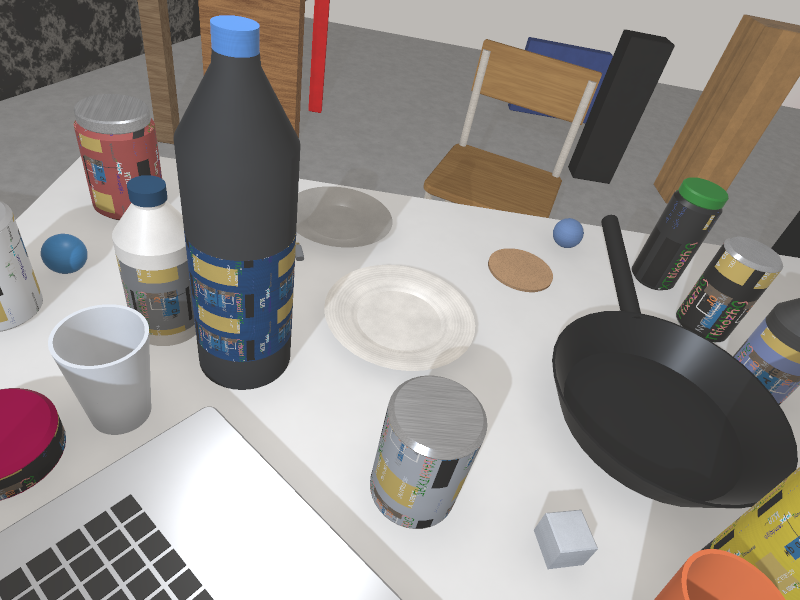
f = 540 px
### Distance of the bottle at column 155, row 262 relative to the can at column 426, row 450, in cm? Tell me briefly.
Around 28.4 cm, point to point.

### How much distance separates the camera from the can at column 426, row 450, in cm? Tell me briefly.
I'd estimate 37.0 cm.

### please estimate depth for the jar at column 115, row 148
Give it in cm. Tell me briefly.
It's roughly 60.5 cm from the lens.

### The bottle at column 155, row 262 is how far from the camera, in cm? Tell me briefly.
The camera is 47.0 cm from the bottle at column 155, row 262.

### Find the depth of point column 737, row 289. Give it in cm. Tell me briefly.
It's roughly 62.6 cm from the lens.

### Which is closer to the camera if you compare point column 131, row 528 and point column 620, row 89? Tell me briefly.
Point column 131, row 528 is closest.

